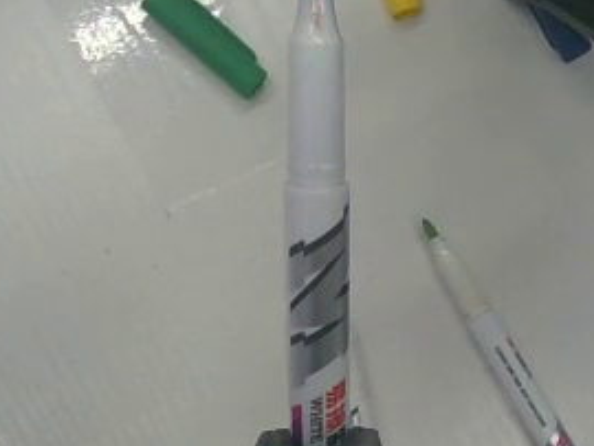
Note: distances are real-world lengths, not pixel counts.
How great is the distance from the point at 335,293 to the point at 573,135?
195 mm

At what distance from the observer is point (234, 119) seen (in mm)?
275

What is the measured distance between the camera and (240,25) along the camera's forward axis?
28.1 centimetres

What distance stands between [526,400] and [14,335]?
0.520 feet

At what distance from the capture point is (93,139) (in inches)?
10.48

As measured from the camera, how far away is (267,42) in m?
0.281

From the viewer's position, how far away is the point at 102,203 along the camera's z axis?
0.264m

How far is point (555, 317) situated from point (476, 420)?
45mm

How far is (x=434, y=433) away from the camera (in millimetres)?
268

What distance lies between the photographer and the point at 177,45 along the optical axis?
27.6cm

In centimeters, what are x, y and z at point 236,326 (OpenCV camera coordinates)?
(-1.8, 3.2, 26.4)

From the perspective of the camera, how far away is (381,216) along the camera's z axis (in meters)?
0.278

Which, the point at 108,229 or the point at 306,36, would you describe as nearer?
the point at 306,36

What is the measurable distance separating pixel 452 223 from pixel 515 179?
0.028 m

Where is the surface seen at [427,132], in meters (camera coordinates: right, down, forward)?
(0.044, -0.030, 0.286)

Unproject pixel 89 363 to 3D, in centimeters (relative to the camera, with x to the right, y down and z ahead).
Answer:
(-6.1, 4.2, 25.5)

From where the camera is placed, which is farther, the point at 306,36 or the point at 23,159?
the point at 23,159

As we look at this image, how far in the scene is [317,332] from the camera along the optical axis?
0.415 feet

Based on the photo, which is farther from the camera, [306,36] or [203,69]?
[203,69]

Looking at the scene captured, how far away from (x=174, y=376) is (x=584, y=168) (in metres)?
0.155

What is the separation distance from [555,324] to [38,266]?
0.544 ft
